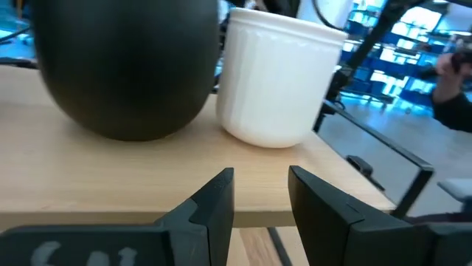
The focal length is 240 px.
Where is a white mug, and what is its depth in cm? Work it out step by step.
Location: (280, 82)
Edge pixels: (264, 147), (290, 17)
Apparent span = sqrt((290 - 264)**2 + (147 - 17)**2) = 133 px
Physical span ~ 9.3 cm
Distance = focal length * physical span / apparent span = 240 * 9.3 / 133 = 16.8 cm
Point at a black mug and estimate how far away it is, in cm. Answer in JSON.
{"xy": [126, 67], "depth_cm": 12.1}
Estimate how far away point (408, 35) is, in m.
3.936
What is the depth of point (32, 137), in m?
0.140
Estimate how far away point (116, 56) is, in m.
0.118
